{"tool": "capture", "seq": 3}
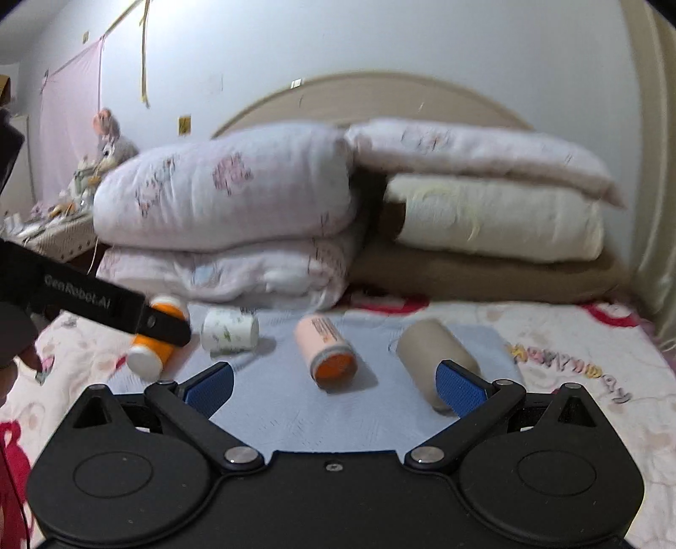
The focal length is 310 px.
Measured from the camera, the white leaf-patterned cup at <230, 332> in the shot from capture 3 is 456 millimetres away.
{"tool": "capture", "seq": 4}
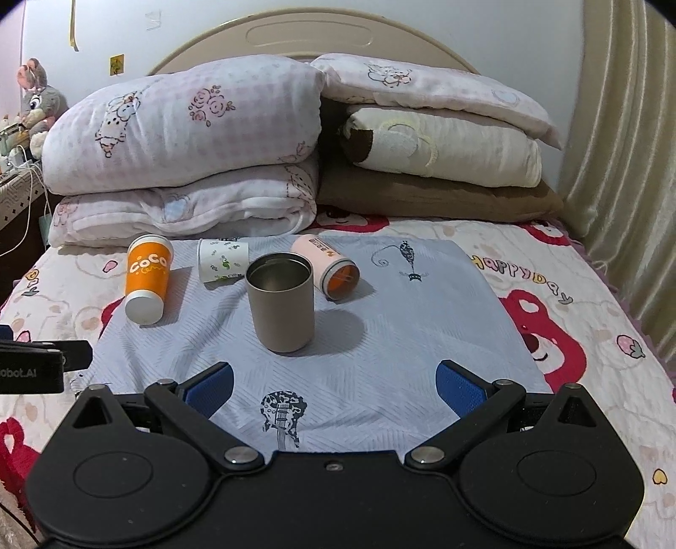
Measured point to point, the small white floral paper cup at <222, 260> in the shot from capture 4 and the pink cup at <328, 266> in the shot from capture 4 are 164 millimetres apart.
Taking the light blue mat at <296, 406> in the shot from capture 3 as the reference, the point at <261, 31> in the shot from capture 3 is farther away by 499 millimetres.
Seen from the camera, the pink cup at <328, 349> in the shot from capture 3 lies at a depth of 382 millimetres.
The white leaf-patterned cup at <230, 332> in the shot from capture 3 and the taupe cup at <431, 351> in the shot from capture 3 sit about 288 millimetres from each other.
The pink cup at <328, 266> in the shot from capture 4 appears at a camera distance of 432 millimetres.
